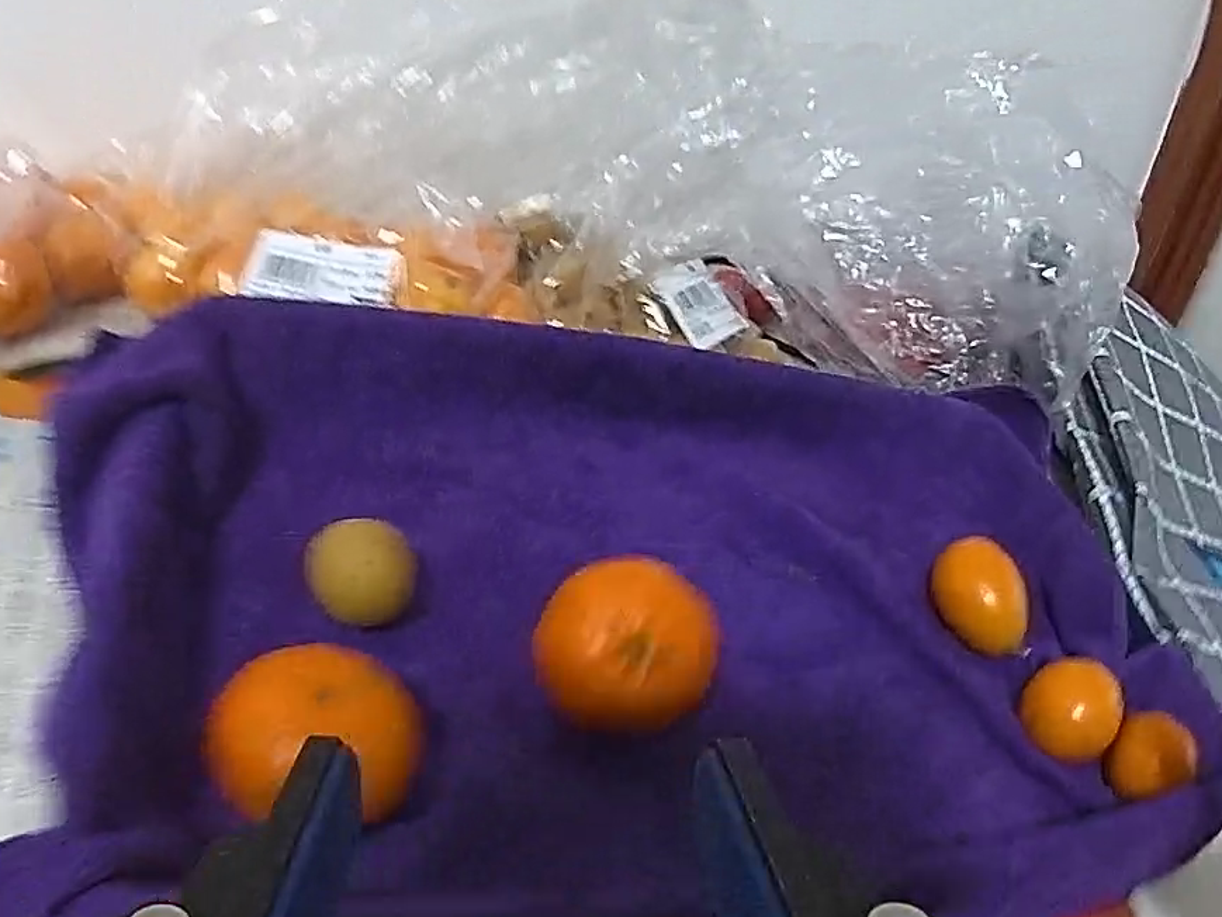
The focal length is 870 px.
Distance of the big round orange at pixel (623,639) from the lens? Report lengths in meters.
The big round orange at pixel (623,639) sits about 0.200 meters away.
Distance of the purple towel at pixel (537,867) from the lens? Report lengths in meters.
The purple towel at pixel (537,867) sits about 0.180 meters away.
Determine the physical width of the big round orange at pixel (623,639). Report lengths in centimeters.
roughly 4.5 centimeters
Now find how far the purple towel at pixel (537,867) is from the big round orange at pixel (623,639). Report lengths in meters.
Somewhere around 0.056 meters.
